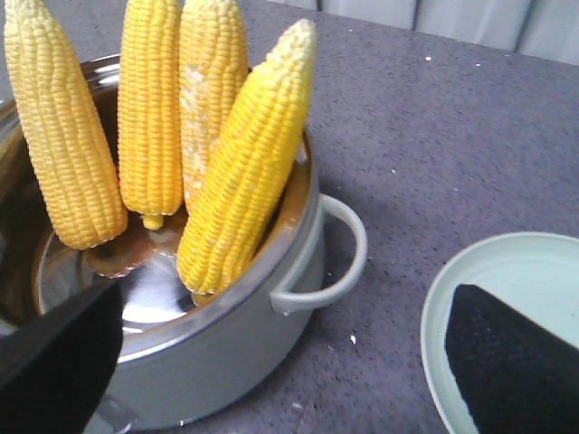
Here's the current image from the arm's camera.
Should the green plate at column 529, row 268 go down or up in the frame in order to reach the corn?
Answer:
up
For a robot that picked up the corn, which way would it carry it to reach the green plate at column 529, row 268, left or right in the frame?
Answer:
right
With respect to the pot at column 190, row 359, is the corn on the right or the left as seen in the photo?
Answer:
left
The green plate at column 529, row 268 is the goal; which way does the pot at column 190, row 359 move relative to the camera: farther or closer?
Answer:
farther
